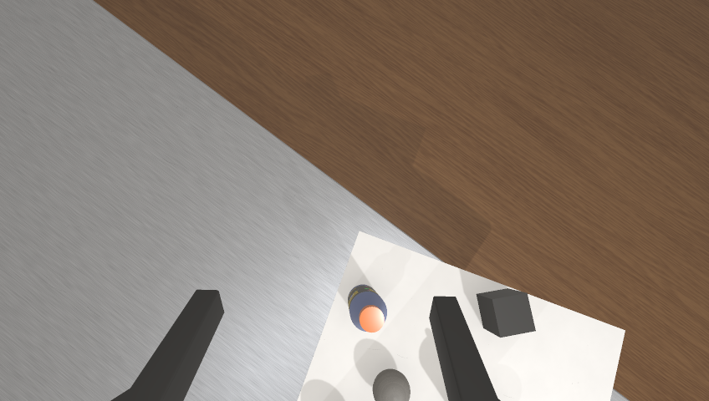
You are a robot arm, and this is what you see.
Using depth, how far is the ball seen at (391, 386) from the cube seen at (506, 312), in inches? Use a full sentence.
A string stretched from the ball seen at (391, 386) to the cube seen at (506, 312) would measure 7.9 in.

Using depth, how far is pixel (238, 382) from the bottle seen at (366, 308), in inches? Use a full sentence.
A string stretched from pixel (238, 382) to the bottle seen at (366, 308) would measure 10.8 in.

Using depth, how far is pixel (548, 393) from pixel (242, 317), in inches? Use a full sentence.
A string stretched from pixel (548, 393) to pixel (242, 317) would measure 20.2 in.

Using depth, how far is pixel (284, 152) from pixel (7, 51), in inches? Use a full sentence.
A string stretched from pixel (284, 152) to pixel (7, 51) would measure 20.4 in.

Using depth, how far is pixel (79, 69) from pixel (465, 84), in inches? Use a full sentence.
A string stretched from pixel (79, 69) to pixel (465, 84) would measure 46.8 in.

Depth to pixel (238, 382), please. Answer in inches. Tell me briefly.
Measured from the camera, pixel (238, 382) is 19.5 in away.

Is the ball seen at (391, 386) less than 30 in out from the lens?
Yes

